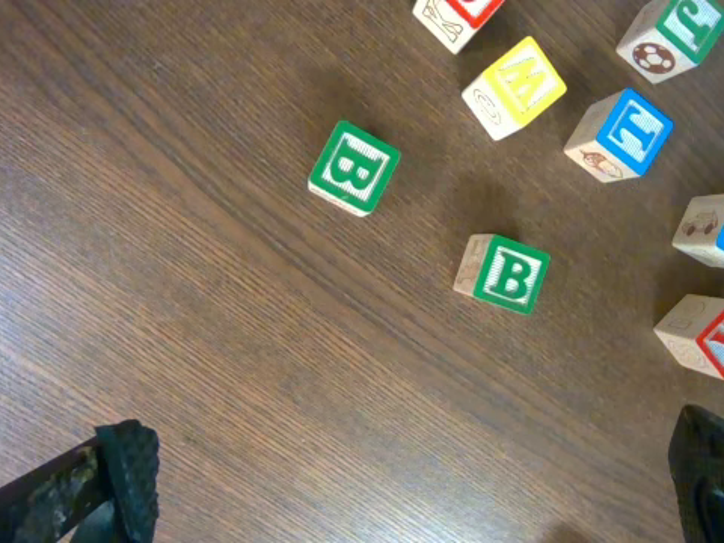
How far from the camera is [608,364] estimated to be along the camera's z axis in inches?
10.10

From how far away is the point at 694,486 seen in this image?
0.261ft

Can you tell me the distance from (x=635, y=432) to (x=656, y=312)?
0.222 ft

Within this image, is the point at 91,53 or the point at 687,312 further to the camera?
the point at 687,312

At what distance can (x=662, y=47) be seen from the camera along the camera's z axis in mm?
223

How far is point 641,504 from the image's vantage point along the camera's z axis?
10.38 inches

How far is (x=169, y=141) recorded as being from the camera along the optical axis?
22.9 centimetres

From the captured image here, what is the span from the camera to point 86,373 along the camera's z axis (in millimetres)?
232

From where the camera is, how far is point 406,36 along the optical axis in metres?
0.236

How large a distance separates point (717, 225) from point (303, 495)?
0.246m

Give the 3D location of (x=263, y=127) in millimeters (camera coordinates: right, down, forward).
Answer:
(-46, -67, 233)

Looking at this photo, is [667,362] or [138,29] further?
[667,362]

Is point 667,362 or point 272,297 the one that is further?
point 667,362

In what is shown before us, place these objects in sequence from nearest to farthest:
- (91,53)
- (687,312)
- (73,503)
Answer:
(73,503) → (91,53) → (687,312)

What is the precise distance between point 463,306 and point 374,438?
0.080 metres

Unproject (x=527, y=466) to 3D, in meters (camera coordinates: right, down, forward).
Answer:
(0.089, 0.105, 0.256)

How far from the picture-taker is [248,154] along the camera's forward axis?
0.233 m

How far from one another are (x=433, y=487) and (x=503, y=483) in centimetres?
3.8

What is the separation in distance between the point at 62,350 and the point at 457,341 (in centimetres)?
18.5

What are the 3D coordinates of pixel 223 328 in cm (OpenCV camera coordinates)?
(-6.5, 2.7, 23.6)

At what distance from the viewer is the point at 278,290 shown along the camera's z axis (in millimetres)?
238

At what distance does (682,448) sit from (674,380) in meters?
0.215

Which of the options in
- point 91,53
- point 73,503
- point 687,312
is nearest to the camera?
point 73,503
